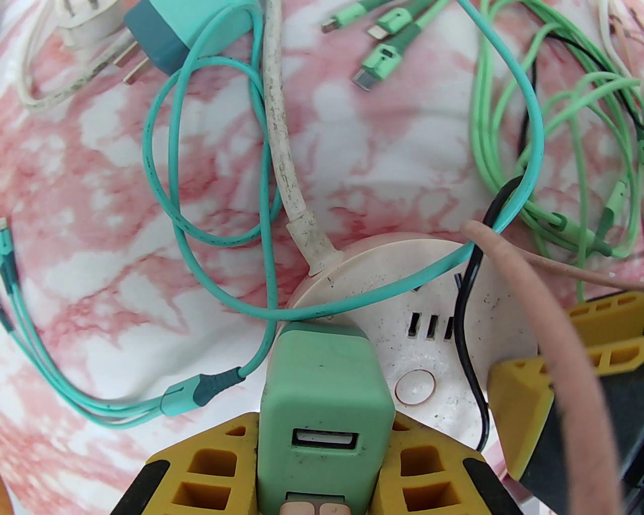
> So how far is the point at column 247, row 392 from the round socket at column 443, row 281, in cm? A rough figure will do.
9 cm
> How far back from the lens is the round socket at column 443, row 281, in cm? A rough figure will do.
10 cm
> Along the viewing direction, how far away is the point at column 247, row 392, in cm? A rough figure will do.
14 cm
